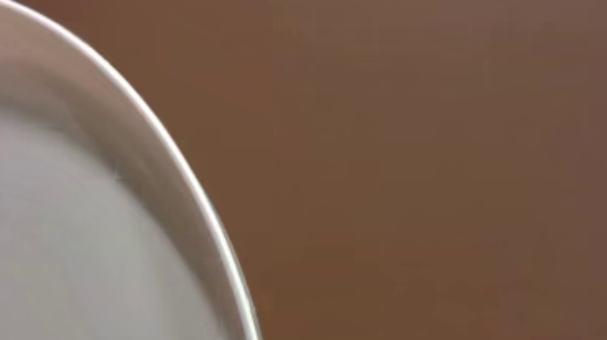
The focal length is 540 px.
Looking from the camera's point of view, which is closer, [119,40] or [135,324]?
[135,324]

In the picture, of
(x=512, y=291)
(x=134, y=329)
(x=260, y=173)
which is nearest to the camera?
(x=134, y=329)

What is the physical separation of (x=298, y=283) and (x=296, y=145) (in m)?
0.114

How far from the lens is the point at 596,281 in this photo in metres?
0.363

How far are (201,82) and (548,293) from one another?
0.319 m

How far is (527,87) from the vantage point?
376 millimetres

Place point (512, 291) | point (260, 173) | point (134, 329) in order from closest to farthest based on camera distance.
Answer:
1. point (134, 329)
2. point (512, 291)
3. point (260, 173)

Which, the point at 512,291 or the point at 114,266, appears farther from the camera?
the point at 512,291

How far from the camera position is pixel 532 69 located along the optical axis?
0.376 meters

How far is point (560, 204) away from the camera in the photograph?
370 millimetres

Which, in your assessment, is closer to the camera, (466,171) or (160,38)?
(466,171)

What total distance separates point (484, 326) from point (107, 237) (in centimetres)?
33.0

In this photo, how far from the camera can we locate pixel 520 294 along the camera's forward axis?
0.379m

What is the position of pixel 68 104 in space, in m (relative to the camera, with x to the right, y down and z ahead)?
(-0.059, -0.016, 0.131)

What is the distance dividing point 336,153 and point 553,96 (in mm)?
155

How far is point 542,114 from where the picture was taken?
37.3 cm

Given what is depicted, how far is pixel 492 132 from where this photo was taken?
0.385 meters

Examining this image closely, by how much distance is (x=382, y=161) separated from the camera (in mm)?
413

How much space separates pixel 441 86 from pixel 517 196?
94mm

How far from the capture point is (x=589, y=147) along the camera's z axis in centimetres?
36.4

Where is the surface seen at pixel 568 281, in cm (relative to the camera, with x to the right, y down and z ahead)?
(17.9, 7.6, 36.9)

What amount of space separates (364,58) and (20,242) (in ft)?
1.066

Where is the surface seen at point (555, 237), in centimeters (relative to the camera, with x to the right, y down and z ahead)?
(17.0, 4.6, 37.1)
